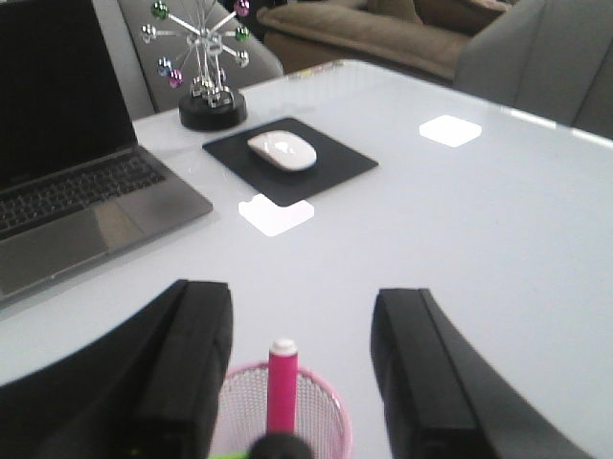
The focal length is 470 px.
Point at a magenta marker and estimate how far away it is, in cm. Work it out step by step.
Location: (283, 351)
Edges: (268, 385), (296, 386)
Apparent size = sqrt((296 - 268)^2 + (386 - 385)^2) = 28 px
Physical size: about 1.5 cm
Distance = focal length * physical size / apparent size = 470 * 1.5 / 28 = 25.2 cm
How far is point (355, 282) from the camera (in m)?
0.45
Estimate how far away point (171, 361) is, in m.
0.09
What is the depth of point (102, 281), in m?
0.45
